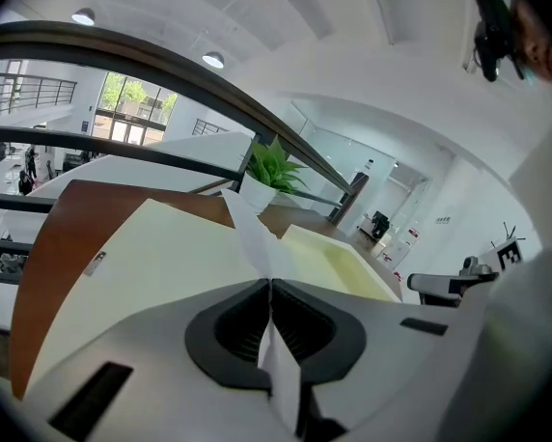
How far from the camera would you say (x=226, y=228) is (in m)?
0.289

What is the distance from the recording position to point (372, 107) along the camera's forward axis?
1.411 meters

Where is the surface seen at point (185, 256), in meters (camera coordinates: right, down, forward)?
(-0.126, 0.051, 0.183)

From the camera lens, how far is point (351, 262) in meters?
0.354

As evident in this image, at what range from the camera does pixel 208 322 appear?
0.059 m

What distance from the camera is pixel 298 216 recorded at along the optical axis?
2.027ft

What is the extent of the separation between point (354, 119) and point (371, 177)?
1.538 meters

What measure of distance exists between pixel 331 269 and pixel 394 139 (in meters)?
3.898

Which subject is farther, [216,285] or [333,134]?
[333,134]

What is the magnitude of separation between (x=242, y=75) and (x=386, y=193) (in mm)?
5346

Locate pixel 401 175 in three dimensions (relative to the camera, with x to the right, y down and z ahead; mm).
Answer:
(3299, -1131, 3048)

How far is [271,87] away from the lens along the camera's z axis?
2.473 m

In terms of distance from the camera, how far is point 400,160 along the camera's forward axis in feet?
8.450

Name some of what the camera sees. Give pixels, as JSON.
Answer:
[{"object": "sheet", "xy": [251, 232]}]

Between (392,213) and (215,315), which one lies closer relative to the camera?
(215,315)

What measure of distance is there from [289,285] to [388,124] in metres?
4.209

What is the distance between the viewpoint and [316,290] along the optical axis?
0.086m

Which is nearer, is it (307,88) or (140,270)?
(140,270)
